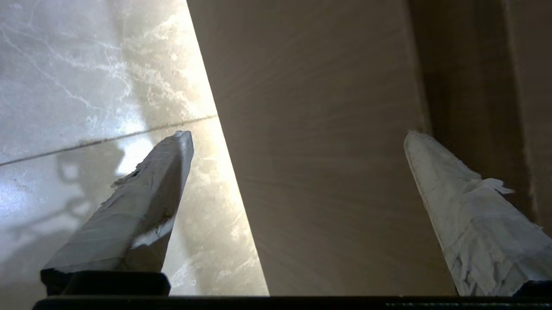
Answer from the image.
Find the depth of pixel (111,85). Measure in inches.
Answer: 18.4 inches
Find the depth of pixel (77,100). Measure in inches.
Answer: 17.5 inches
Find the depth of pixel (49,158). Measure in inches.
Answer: 16.8 inches
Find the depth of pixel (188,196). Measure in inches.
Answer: 20.7 inches
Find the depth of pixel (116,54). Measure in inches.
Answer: 18.5 inches
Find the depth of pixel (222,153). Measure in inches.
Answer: 22.0 inches
